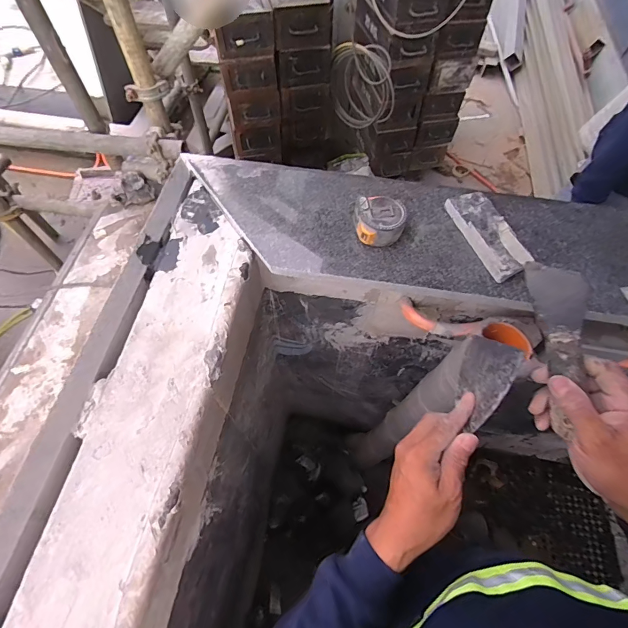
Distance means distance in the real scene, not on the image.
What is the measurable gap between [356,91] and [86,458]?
2205 millimetres

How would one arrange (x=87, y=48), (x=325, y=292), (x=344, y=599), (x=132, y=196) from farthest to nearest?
(x=87, y=48)
(x=132, y=196)
(x=325, y=292)
(x=344, y=599)

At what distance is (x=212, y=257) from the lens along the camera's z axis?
560 mm

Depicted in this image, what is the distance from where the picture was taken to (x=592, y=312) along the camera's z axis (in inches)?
19.42

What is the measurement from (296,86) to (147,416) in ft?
5.244

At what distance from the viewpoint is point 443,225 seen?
56.7cm

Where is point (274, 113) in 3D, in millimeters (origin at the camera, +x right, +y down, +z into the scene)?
(-176, -900, 1655)

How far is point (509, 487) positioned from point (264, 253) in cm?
138.4

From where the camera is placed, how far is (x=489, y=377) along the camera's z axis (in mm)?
355

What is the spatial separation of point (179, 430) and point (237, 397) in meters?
0.179

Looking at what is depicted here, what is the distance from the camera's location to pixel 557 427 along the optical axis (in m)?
0.359

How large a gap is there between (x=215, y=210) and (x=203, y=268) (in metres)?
0.115

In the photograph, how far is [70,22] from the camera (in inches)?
74.72

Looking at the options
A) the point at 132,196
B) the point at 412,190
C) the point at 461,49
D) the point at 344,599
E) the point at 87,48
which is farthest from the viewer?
the point at 87,48

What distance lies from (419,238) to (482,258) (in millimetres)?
92

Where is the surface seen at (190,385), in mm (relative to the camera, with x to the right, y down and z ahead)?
(-155, 90, 465)

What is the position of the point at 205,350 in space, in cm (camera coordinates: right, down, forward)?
(-14.3, 4.9, 48.7)

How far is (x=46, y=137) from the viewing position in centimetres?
104.6

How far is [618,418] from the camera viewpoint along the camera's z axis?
1.037ft

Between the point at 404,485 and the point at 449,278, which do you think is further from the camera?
the point at 449,278

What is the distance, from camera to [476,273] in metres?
0.523

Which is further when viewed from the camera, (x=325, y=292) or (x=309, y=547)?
(x=309, y=547)

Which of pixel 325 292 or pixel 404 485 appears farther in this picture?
pixel 325 292
